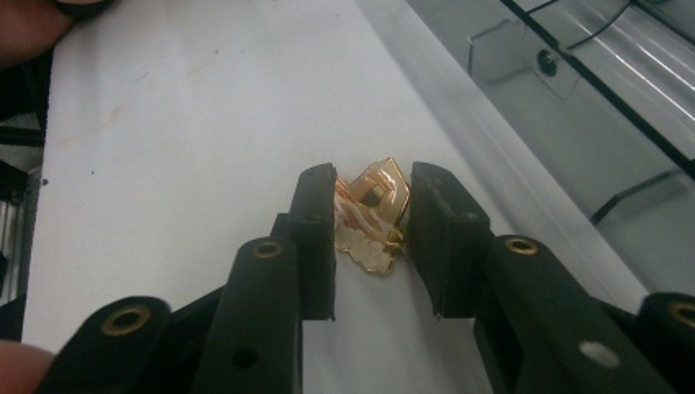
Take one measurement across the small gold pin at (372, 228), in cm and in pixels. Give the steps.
True size ~ 3.1 cm
Opposite edges: (372, 164), (372, 271)
Size in the image = 271 - 164 = 107 px
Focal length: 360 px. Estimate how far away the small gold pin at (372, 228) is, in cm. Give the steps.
Depth = focal length * true size / size in the image = 360 * 3.1 / 107 = 10.4 cm
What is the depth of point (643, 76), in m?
0.11
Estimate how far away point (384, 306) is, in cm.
10.1
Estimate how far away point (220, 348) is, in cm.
5.0
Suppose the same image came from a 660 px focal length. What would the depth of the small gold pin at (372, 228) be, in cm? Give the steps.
Depth = focal length * true size / size in the image = 660 * 3.1 / 107 = 19.1 cm
